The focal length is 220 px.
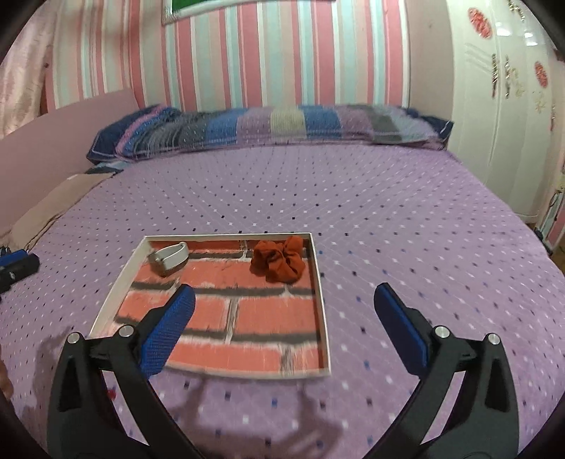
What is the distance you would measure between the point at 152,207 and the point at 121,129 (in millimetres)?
1103

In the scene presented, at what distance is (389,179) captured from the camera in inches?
24.51

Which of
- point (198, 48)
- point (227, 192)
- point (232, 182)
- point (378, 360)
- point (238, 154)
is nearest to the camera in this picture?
point (378, 360)

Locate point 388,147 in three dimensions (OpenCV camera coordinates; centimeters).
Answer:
(50.5, -36.4, 90.2)

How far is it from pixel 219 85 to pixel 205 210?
4.494 ft

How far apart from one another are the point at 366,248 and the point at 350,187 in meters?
0.25

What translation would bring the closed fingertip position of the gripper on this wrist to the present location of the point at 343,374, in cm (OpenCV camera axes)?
(7.1, 14.0, 7.5)

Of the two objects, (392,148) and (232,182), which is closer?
(232,182)

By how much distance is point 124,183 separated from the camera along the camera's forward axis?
0.75 metres

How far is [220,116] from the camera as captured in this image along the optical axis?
1.12 m

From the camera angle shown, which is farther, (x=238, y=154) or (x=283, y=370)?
(x=238, y=154)

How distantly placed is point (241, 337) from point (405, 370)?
0.21m

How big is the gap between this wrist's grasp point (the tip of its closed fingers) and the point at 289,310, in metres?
0.18

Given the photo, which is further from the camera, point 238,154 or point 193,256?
point 238,154

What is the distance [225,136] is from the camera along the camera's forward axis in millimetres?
971

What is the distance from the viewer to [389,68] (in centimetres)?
115.9

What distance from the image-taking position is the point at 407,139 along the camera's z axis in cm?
91.8

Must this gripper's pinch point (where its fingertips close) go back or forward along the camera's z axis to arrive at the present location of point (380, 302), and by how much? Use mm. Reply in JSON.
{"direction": "back", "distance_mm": 29}

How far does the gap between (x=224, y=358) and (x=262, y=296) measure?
11.1cm

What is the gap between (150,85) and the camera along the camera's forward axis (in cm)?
134.4

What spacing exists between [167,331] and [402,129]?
1.23 meters

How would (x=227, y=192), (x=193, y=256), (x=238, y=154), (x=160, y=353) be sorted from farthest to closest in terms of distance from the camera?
(x=238, y=154)
(x=227, y=192)
(x=193, y=256)
(x=160, y=353)

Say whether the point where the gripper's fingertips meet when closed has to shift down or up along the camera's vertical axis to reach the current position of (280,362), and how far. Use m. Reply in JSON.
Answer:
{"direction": "down", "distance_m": 0.129}

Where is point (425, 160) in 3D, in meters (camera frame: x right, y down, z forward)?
(0.626, -0.279, 0.776)

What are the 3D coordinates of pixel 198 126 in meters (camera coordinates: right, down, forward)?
(-0.440, -0.515, 1.011)

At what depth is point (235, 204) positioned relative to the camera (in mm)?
528

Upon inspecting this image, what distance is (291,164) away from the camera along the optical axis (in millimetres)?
746
